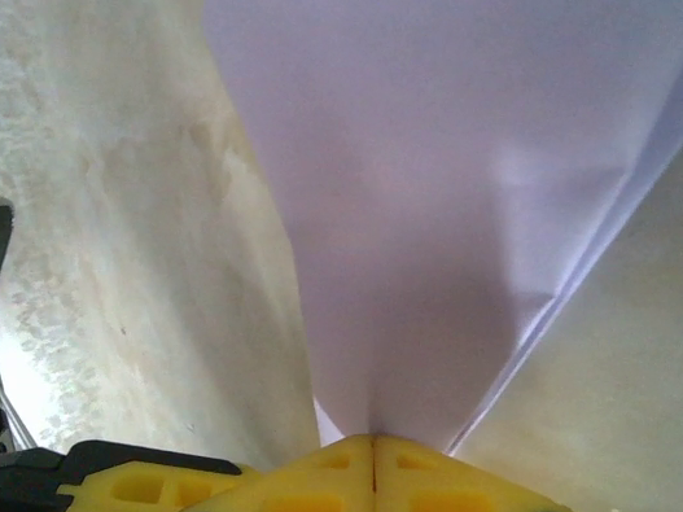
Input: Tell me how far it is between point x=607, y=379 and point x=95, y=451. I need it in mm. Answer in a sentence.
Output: The distance is about 111 mm.
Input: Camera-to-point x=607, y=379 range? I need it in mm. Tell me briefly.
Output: Looks like 66 mm.
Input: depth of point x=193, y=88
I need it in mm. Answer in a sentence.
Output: I'd say 131 mm.
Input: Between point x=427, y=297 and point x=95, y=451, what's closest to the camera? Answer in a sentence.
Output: The nearer one is point x=427, y=297.
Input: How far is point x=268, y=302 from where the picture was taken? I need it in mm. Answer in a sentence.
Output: I'd estimate 125 mm.
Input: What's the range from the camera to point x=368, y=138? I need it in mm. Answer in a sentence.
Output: I'd estimate 89 mm.
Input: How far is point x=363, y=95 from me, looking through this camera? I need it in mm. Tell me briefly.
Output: Roughly 88 mm.
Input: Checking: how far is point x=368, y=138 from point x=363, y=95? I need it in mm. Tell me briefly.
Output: Straight line: 7 mm.
